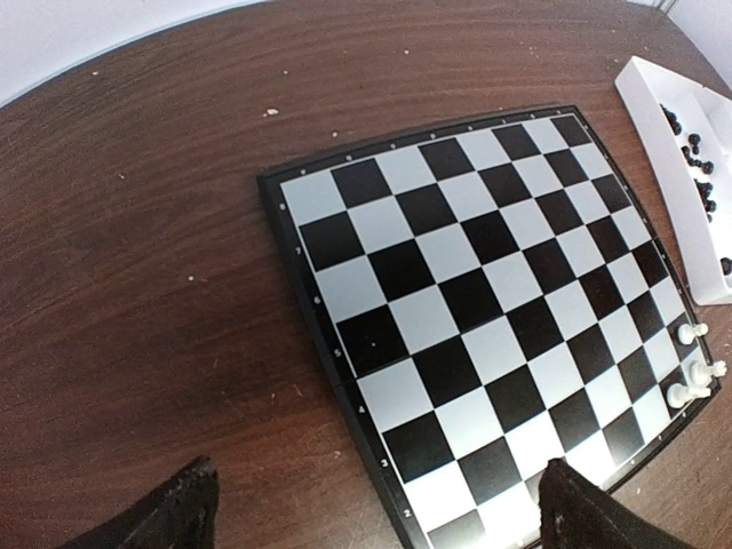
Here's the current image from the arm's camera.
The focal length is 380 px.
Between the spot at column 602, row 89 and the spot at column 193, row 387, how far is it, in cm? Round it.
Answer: 46
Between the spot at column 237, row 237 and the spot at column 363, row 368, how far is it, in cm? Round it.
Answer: 12
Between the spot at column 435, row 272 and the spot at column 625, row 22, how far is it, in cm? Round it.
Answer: 55
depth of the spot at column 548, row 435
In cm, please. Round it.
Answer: 20
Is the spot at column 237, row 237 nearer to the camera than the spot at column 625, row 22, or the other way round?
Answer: spot at column 237, row 237
